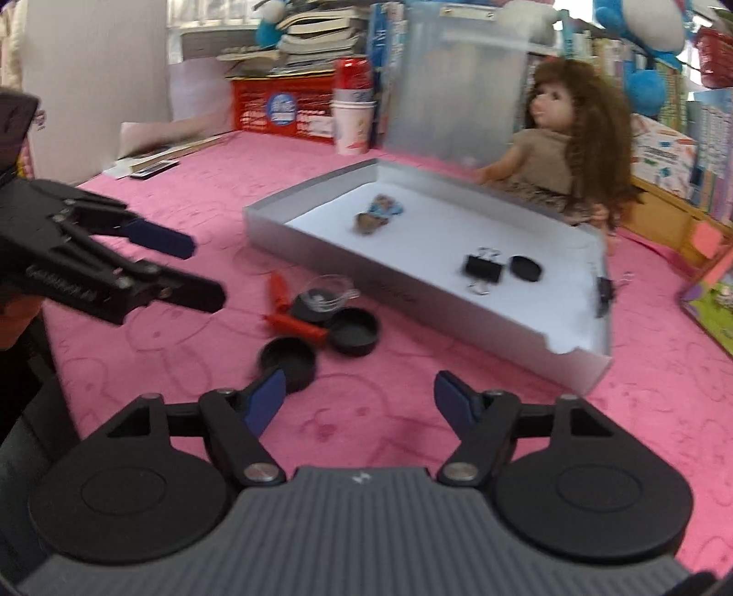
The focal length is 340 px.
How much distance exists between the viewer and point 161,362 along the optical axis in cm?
18.6

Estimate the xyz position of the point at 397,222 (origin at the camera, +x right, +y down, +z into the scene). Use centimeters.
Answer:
(3.6, -7.2, 34.8)

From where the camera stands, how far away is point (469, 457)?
61 millimetres

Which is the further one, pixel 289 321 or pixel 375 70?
pixel 375 70

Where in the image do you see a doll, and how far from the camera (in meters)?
[563,142], 0.349 meters

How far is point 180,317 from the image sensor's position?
21.9 centimetres

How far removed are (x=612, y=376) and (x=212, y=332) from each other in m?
0.283

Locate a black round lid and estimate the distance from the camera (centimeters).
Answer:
[525,268], 28.2 centimeters

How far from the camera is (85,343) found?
0.189 m

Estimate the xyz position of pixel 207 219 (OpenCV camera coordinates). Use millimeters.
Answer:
(-171, -79, 344)

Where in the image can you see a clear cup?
(328,293)

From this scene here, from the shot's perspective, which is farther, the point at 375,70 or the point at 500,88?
the point at 375,70

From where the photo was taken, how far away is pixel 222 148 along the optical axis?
24.25 inches

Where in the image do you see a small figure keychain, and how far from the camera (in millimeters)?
(374, 215), 331 millimeters

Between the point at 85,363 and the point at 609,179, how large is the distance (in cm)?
53.7

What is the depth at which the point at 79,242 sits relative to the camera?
113 millimetres

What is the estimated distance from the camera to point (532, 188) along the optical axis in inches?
16.07

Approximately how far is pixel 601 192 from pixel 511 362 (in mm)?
284

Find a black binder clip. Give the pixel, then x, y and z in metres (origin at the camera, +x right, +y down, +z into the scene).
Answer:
(481, 268), at (0.098, -0.019, 0.268)

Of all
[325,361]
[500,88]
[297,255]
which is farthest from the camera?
[500,88]

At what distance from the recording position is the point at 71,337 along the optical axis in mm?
191

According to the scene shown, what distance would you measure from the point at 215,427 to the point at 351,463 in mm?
98

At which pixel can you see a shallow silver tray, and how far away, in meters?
[412,288], 0.217 meters
